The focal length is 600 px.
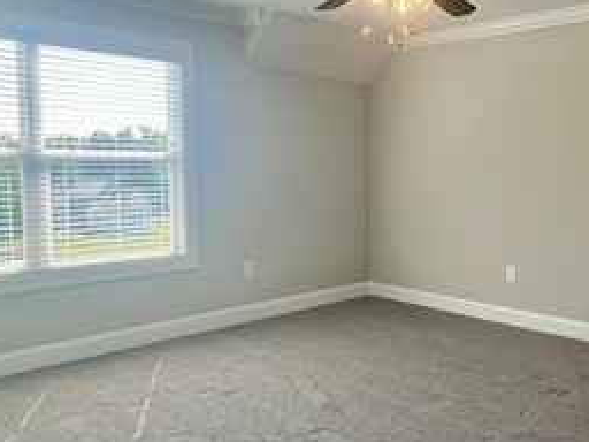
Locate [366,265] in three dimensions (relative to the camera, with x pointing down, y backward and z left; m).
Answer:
(0.43, -5.93, -0.76)

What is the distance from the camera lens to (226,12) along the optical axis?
4.86 metres

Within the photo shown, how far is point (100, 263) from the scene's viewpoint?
4590mm

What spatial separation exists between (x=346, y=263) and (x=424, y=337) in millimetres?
1495

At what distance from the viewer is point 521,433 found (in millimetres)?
2756

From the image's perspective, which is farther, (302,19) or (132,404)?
(302,19)

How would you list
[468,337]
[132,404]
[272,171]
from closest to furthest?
[132,404], [468,337], [272,171]

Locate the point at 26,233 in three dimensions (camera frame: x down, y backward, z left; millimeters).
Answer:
(69, -4355, 1539)

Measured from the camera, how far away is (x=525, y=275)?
4474 millimetres

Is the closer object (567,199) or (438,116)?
(567,199)

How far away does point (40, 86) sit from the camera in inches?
171

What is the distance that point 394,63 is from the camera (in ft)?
17.9

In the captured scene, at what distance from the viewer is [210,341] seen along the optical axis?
473 centimetres

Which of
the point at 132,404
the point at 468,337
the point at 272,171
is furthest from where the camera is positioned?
the point at 272,171

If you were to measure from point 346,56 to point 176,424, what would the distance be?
3.29 meters

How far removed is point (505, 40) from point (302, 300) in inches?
111

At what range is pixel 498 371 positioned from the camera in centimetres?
360

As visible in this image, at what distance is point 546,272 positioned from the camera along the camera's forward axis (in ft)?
14.2

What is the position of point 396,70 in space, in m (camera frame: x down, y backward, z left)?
(-1.38, -5.44, -0.97)

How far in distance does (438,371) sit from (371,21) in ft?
9.35

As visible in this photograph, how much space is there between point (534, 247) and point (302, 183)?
6.85ft

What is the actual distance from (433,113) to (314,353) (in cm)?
229
